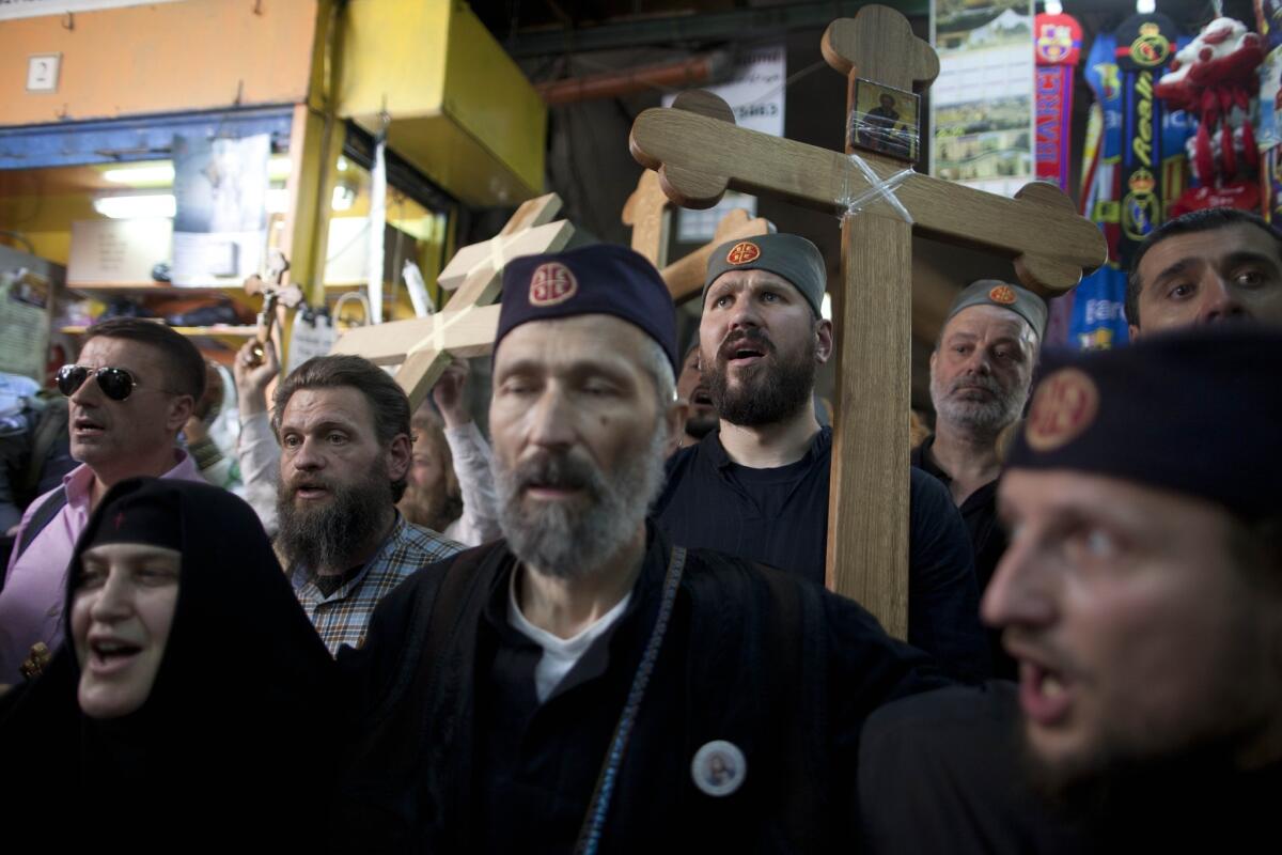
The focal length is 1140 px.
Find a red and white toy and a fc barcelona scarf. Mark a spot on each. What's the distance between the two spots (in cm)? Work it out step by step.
Red and white toy: at (1218, 110), depth ~ 261.6 cm
Fc barcelona scarf: at (1053, 127), depth ~ 273.8 cm
Offset in the image plane ~ 33.2 cm
Depth offset = 273.8 - 261.6 = 12.2 cm
Straight-line distance = sqrt(offset in the image plane**2 + depth offset**2) = sqrt(33.2**2 + 12.2**2) = 35.4 cm
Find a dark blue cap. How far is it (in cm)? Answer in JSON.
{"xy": [589, 291], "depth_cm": 114.7}
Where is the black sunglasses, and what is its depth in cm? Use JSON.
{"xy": [104, 377], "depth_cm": 176.1}
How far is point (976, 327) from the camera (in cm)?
193.8
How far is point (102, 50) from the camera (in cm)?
340.3
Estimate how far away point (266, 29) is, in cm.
324.7
